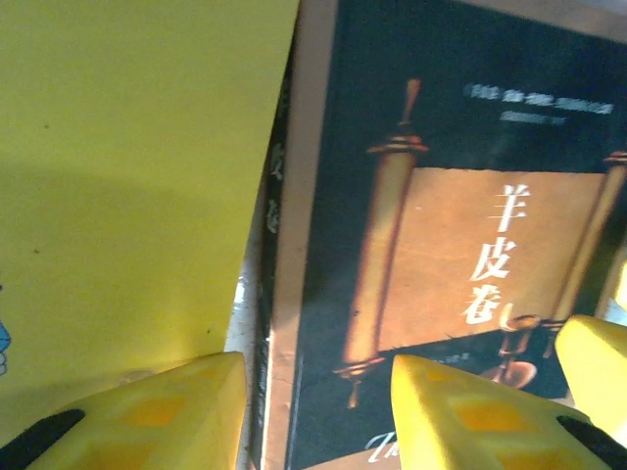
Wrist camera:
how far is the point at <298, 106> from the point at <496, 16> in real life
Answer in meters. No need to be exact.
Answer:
0.06 meters
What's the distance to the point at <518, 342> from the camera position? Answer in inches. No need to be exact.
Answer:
6 inches
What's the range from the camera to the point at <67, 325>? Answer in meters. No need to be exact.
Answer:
0.07 meters
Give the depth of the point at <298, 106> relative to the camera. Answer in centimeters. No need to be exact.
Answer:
8 centimeters
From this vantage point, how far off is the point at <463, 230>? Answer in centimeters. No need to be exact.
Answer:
11 centimeters
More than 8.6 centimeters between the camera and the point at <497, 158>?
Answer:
yep
